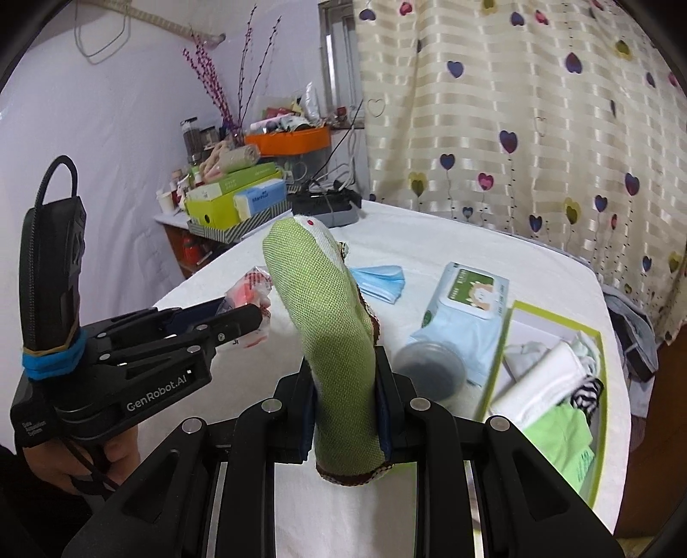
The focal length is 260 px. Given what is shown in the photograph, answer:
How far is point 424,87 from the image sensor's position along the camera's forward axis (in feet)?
1.712

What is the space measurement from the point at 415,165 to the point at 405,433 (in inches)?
28.80

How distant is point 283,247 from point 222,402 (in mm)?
241

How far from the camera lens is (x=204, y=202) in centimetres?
59.2

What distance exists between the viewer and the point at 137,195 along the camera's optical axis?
0.841 m

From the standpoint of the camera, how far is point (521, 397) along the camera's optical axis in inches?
7.50

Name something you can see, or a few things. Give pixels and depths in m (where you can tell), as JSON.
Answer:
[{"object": "green-rimmed box", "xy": [597, 434]}, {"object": "round lidded container", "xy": [431, 371], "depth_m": 0.212}, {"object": "green knitted slipper sock", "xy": [330, 326], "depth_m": 0.091}]

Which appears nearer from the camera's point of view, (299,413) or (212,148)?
(299,413)

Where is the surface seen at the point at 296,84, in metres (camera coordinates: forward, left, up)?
(0.762, 0.167, 0.758)

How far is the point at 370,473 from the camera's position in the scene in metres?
0.087

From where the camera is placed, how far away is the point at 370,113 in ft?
1.878

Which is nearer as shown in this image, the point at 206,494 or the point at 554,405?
the point at 206,494

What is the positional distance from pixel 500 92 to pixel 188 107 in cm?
120.7

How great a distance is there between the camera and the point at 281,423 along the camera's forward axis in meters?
0.073

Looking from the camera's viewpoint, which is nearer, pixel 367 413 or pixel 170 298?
pixel 367 413

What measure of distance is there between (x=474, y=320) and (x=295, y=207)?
449 millimetres

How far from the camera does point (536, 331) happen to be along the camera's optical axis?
11.26 inches

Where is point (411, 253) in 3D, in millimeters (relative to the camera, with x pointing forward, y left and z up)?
(465, -126, 62)
